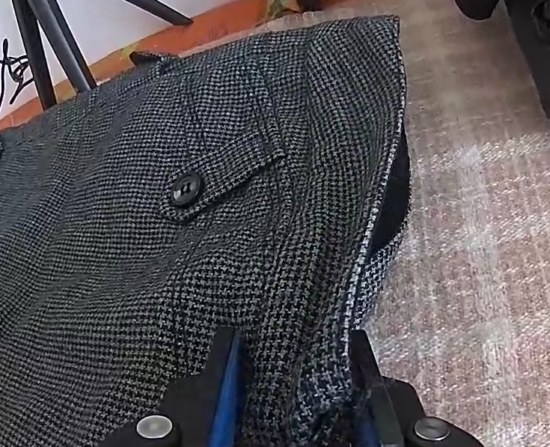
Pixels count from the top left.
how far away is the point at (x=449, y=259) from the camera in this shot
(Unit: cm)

16.8 cm

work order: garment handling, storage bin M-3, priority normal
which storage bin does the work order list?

the work order lists storage bin M-3.

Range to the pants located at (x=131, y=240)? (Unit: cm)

22.4 cm

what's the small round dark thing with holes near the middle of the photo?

it's a button on a fabric tab.

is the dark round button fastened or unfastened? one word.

fastened

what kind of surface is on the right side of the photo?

it's a pale pinkish and cream checked fabric surface.

